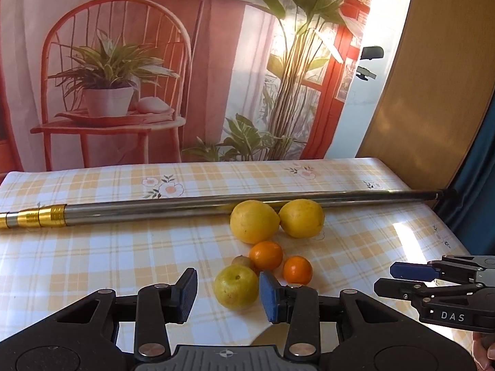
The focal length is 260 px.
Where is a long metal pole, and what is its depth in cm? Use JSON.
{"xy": [53, 216], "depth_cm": 27.8}
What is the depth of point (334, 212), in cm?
40.7
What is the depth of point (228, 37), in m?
0.54
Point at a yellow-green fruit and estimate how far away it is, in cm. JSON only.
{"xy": [302, 217], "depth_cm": 31.9}
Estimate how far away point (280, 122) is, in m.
0.73
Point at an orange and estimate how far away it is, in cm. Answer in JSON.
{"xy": [297, 268], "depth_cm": 27.3}
